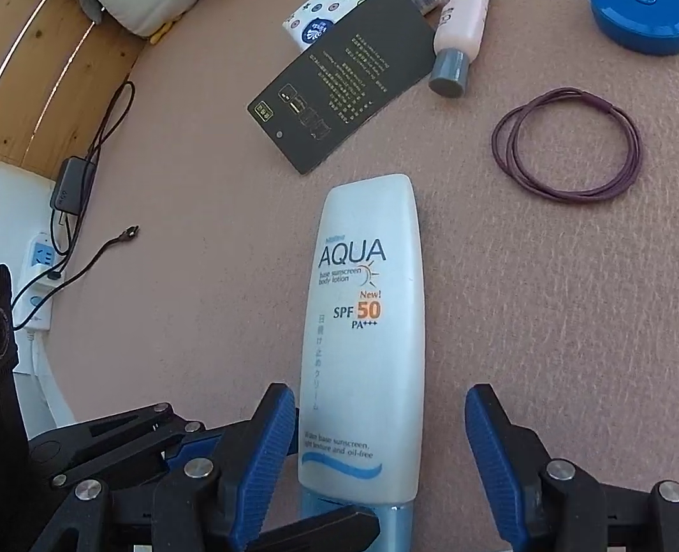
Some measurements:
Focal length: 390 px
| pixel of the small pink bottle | (x=462, y=23) |
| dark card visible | yes |
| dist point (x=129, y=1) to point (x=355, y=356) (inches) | 18.5 |
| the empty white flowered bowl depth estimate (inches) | no empty white flowered bowl in this image |
